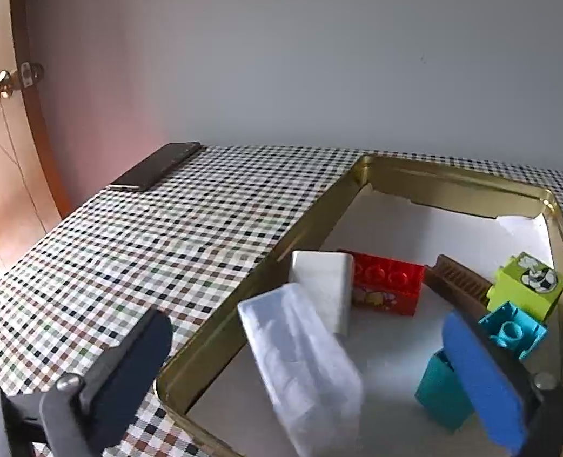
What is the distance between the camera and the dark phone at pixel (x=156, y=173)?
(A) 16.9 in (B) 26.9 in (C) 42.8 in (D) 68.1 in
A
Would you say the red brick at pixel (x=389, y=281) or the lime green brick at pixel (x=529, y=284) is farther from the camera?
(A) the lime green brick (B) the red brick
B
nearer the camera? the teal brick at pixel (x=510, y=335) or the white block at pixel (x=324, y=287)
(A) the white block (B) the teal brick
B
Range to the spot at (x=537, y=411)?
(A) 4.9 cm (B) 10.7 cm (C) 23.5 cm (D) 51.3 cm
A
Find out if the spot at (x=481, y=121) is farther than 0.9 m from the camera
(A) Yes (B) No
B
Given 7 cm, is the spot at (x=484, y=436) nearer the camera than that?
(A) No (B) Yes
A
